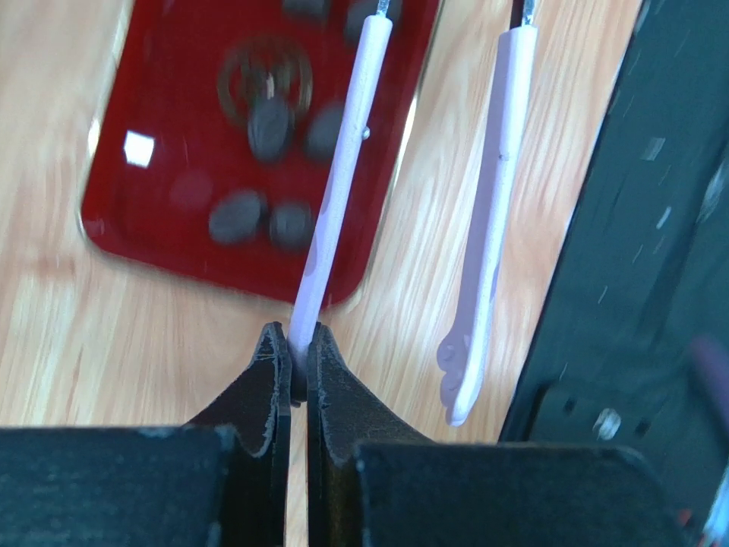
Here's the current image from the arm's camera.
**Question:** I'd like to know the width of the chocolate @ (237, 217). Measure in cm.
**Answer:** 2.6 centimeters.

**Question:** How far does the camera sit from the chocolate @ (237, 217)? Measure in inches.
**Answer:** 10.6 inches.

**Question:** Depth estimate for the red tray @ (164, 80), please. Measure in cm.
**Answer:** 28.6 centimeters.

